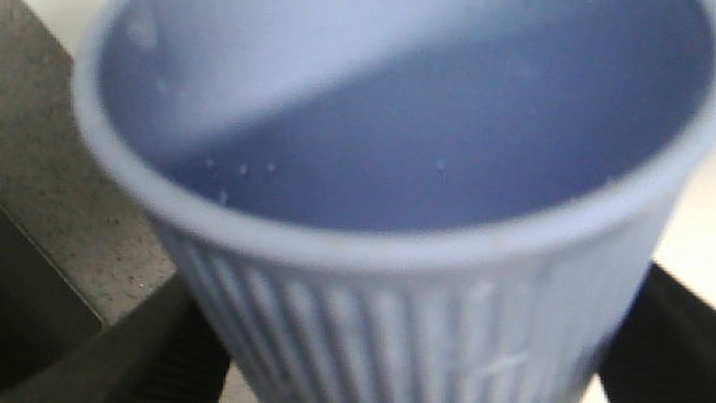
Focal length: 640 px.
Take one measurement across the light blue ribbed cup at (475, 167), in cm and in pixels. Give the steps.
Physical size: about 5.8 cm
Opposite edges: (104, 167), (694, 167)
Size in the image = 694 - 104 = 590 px
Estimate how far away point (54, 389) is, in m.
0.072
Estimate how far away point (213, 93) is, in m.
0.103
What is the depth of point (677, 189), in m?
0.064
